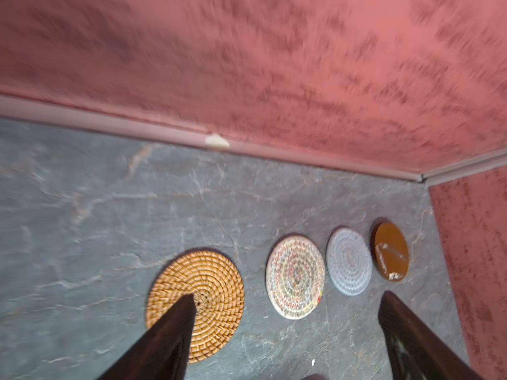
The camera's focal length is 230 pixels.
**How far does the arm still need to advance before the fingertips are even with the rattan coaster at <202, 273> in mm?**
approx. 136 mm

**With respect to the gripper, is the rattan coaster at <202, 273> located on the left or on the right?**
left

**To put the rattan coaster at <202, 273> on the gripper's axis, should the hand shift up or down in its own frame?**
down

